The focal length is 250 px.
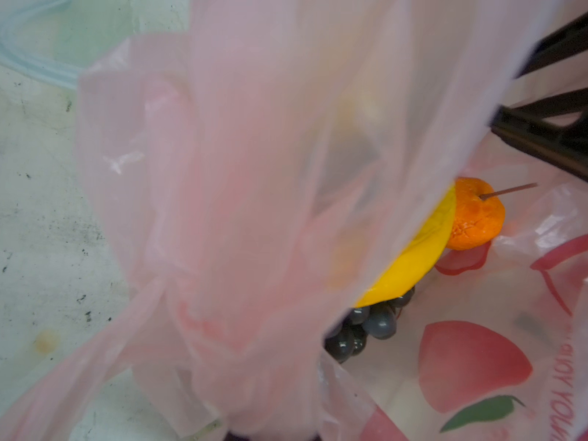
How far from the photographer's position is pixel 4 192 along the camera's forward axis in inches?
5.64

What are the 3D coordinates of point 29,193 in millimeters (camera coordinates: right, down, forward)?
(-173, -16, 147)

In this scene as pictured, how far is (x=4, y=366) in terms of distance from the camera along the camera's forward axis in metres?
0.128

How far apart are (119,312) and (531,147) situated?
235 mm

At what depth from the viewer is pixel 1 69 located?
156 mm

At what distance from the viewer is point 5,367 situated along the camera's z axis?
0.420ft

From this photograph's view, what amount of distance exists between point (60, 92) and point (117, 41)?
58 millimetres

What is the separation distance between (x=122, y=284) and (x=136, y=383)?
56 millimetres

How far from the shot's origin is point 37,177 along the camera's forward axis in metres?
0.150

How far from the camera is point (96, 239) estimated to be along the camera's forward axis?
0.153 meters

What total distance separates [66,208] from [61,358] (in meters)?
0.085

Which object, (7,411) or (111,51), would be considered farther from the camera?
(111,51)

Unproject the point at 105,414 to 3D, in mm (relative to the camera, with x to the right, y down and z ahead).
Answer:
(-109, 104, 137)

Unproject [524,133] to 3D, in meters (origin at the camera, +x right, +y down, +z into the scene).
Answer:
(0.106, -0.038, 0.123)

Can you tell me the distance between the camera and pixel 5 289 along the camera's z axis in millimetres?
135

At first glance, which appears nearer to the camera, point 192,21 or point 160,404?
point 160,404

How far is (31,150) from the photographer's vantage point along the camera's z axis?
0.152m

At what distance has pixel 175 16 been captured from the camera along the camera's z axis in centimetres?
20.2

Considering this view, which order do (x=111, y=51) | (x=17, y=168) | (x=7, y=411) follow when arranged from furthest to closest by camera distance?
(x=111, y=51) > (x=17, y=168) > (x=7, y=411)

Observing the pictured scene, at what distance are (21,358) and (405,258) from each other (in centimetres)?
22.0

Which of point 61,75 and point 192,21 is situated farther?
point 192,21

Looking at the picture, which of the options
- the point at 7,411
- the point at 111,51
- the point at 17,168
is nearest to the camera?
the point at 7,411

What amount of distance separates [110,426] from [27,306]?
0.082 metres
